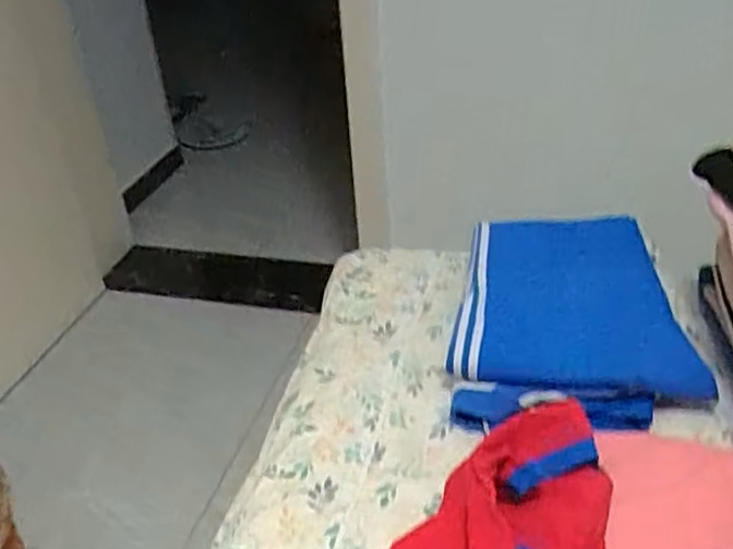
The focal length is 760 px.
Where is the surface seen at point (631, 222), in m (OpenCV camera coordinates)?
(0.375, -0.073, 1.071)

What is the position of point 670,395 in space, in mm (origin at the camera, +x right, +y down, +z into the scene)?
(367, 147, 912)

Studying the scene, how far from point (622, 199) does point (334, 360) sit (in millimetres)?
497

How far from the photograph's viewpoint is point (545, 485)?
79.8 cm

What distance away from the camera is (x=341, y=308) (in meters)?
1.19

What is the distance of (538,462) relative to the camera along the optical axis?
808 millimetres

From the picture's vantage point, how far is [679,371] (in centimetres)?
91.7

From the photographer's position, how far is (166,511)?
1.58 m

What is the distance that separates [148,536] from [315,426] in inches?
29.75

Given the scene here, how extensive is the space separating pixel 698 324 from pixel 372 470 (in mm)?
503

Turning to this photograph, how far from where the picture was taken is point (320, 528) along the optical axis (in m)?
0.81

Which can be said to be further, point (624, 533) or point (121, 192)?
point (121, 192)

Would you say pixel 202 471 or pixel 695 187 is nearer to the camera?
pixel 695 187

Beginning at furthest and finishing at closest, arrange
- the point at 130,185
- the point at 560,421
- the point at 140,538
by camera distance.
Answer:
the point at 130,185 > the point at 140,538 > the point at 560,421

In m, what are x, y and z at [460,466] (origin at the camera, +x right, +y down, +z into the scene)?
(0.102, 0.207, 0.816)

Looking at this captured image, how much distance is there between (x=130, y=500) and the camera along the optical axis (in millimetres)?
1582

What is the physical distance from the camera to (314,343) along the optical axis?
1107 mm

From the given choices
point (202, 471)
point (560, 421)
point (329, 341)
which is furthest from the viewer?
point (202, 471)

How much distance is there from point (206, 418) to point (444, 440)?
99.8 centimetres

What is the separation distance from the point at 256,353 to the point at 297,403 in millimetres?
1065

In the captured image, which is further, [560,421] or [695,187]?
[695,187]

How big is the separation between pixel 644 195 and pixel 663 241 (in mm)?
74

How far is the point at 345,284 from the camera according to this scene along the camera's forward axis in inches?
48.45
